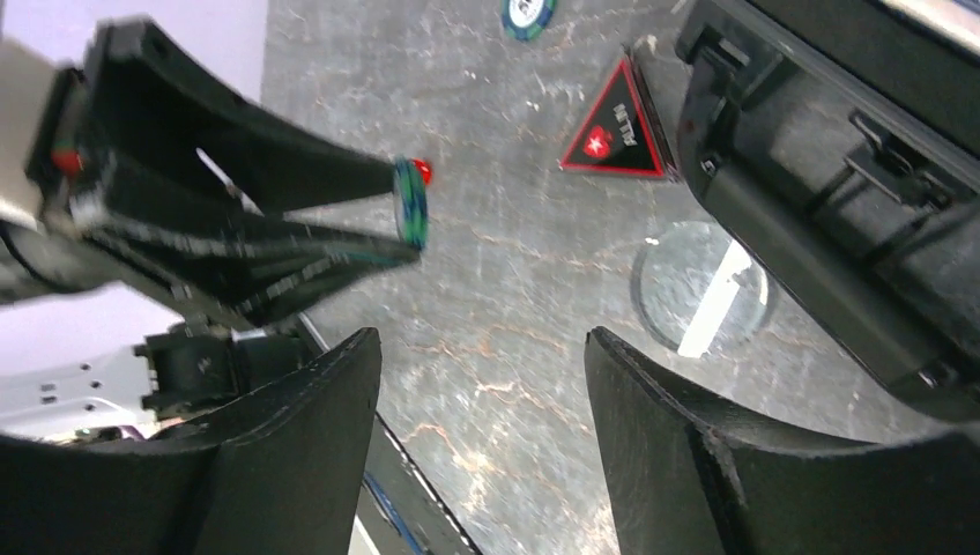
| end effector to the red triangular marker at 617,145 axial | 11.5 cm |
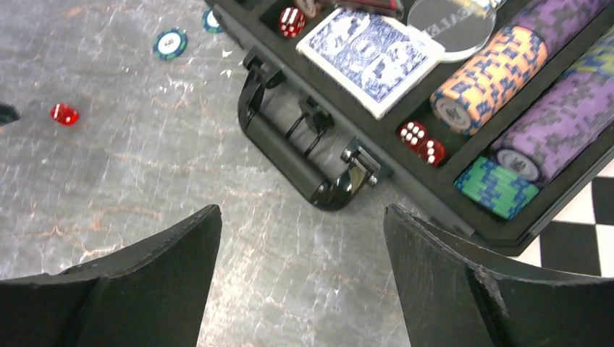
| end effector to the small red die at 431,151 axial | 6.6 cm |
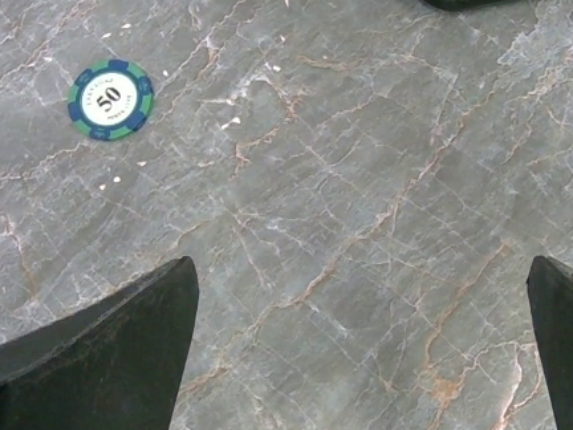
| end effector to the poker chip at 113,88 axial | 13.2 cm |
